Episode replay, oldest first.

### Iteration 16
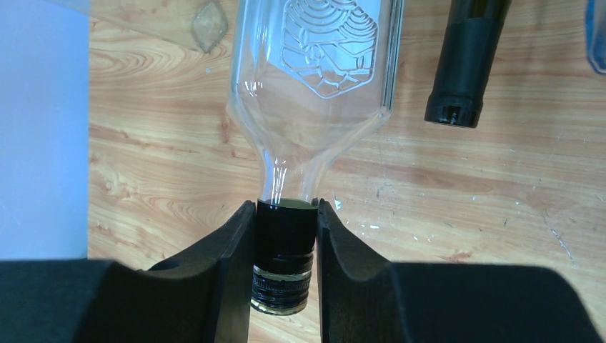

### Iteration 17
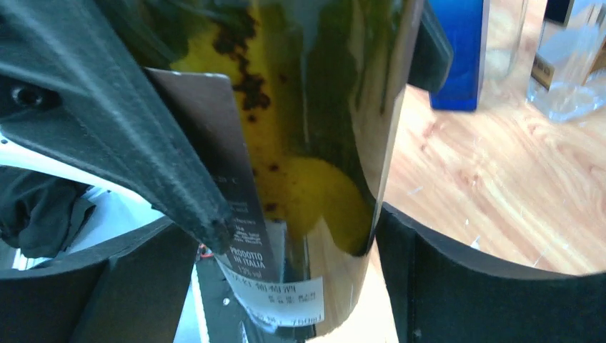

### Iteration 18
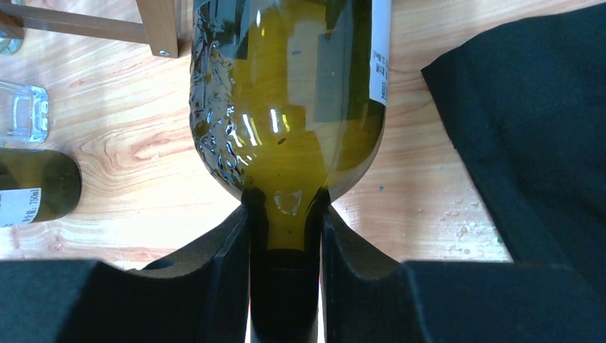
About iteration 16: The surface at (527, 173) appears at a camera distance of 0.229 m.
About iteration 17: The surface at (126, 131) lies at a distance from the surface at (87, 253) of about 0.057 m.
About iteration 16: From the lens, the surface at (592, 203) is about 0.212 m away.
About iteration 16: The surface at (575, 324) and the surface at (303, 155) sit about 0.100 m from each other.
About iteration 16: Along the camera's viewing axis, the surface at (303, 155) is 0.124 m out.
